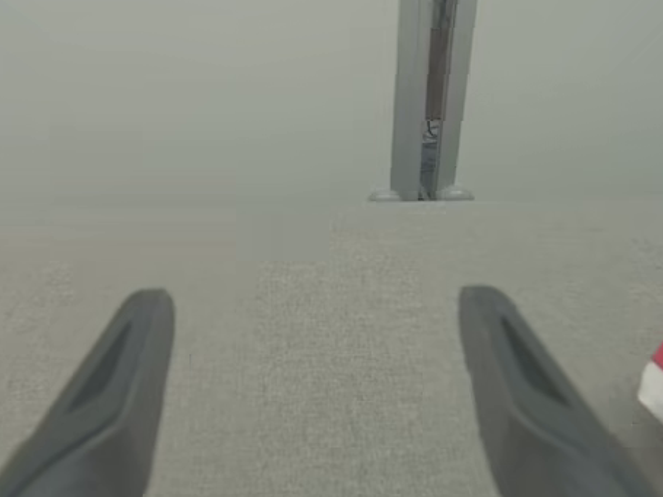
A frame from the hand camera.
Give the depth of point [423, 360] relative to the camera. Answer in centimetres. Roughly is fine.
29 cm
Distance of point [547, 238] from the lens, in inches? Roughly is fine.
15 in
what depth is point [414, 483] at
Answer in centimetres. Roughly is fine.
24 cm
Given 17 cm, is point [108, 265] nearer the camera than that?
nope
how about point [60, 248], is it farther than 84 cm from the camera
nope
